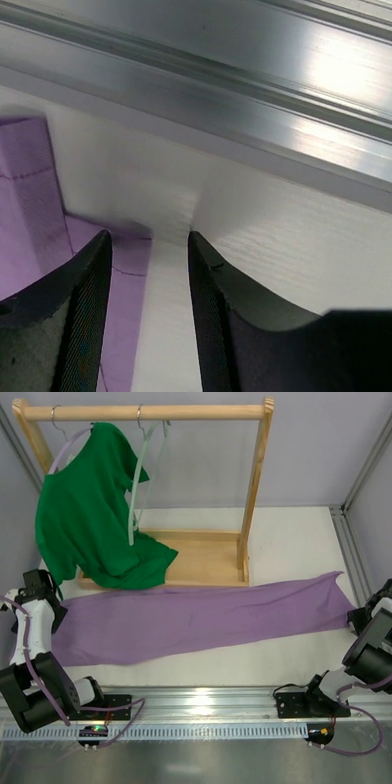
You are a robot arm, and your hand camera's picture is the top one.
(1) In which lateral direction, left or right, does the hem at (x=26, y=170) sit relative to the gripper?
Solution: left
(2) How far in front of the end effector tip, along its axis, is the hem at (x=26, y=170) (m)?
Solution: 0.017
